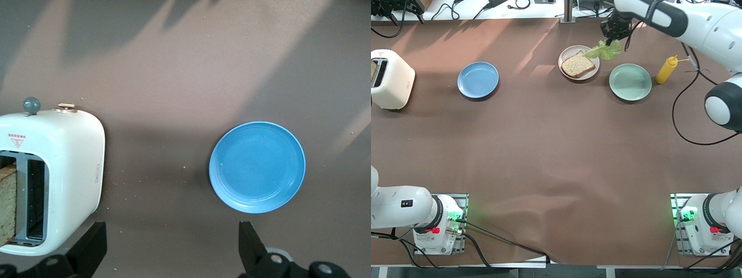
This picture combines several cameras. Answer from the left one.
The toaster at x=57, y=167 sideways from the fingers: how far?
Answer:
7.0 inches left.
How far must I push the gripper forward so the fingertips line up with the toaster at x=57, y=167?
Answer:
6.3 inches.
